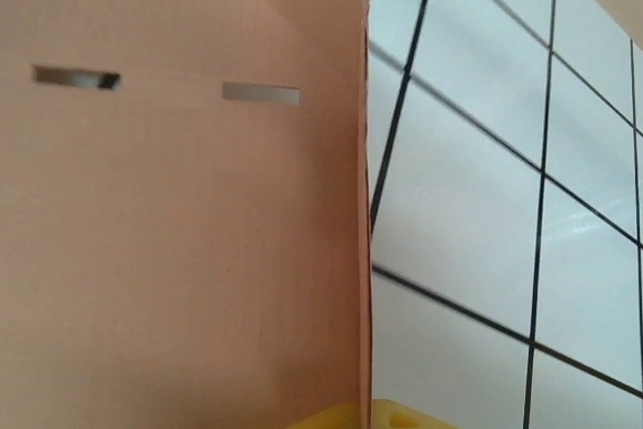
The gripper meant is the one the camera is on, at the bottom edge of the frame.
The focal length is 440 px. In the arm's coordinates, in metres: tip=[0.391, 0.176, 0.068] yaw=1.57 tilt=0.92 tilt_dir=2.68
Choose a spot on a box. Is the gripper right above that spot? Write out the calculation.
Box: at (186, 221)
Spot straight below the gripper: (277, 424)
Gap right in the picture ~ -0.038 m
Gap up in the picture ~ 0.052 m
Picture right, in the arm's axes = (cos(yaw), sin(yaw)) = (cos(1.57), sin(1.57)) = (0.001, 1.000)
Picture up, in the arm's axes = (-sin(yaw), cos(yaw)) = (-1.000, 0.001)
Move = gap right * picture right + gap up * picture up = -0.038 * (0.001, 1.000) + 0.052 * (-1.000, 0.001) = (-0.052, -0.038) m
New position = tip + move = (0.391, 0.176) + (-0.052, -0.038) = (0.339, 0.138) m
Distance to move = sqrt((-0.052)**2 + (-0.038)**2) = 0.064 m
Lined up (within 0.02 m)? 0.064 >= 0.02, so no
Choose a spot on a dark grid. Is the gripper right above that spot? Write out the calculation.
Dark grid: at (411, 77)
Spot straight below the gripper: (277, 424)
Gap right in the picture ~ 0.056 m
Gap up in the picture ~ 0.155 m
Picture right, in the arm's axes = (cos(yaw), sin(yaw)) = (cos(1.57), sin(1.57)) = (0.001, 1.000)
Picture up, in the arm's axes = (-sin(yaw), cos(yaw)) = (-1.000, 0.001)
Move = gap right * picture right + gap up * picture up = 0.056 * (0.001, 1.000) + 0.155 * (-1.000, 0.001) = (-0.155, 0.056) m
New position = tip + move = (0.391, 0.176) + (-0.155, 0.056) = (0.236, 0.232) m
Distance to move = sqrt((-0.155)**2 + 0.056**2) = 0.165 m
Lined up (within 0.02 m)? 0.165 >= 0.02, so no
